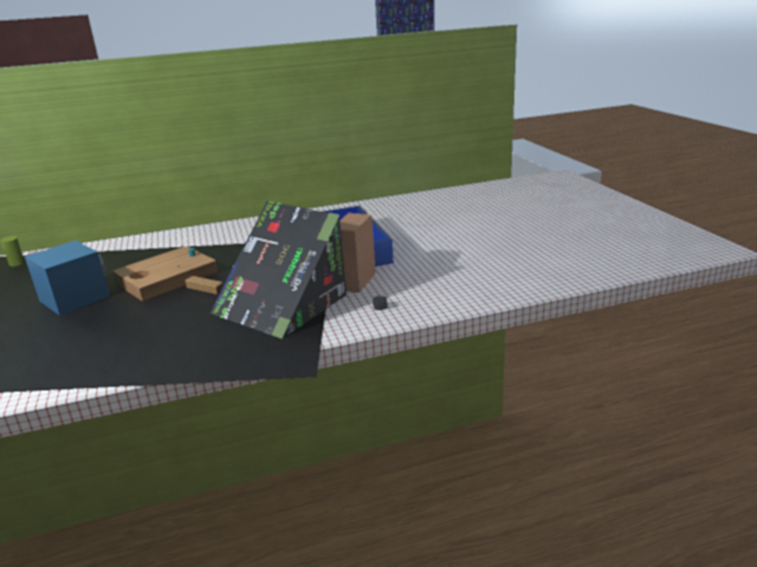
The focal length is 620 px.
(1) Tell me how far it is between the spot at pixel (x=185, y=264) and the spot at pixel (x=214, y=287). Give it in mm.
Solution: around 92 millimeters
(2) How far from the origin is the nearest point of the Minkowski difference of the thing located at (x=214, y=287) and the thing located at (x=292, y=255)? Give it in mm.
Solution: around 35 millimeters
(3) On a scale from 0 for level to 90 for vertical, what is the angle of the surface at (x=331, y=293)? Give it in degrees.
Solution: around 90°
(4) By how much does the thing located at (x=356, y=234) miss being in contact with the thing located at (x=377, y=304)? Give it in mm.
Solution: around 43 millimeters
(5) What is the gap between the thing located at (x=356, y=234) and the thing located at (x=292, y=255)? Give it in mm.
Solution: around 5 millimeters
